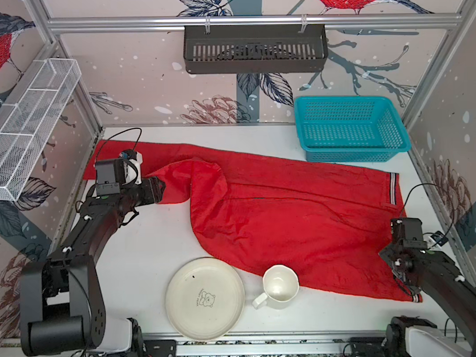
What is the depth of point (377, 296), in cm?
81.2
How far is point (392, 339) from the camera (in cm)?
67.0
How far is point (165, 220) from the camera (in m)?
1.008
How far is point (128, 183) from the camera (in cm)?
78.9
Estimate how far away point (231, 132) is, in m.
1.287
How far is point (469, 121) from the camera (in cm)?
92.5
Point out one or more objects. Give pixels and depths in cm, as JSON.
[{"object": "teal plastic basket", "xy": [362, 128], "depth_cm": 124.0}, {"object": "cream ceramic mug", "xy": [281, 283], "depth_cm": 81.7}, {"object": "cream round plate", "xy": [205, 299], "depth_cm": 83.2}]
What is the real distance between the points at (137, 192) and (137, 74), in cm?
50.3
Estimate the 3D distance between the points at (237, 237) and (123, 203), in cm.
37.9
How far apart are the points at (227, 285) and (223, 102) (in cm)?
65.7
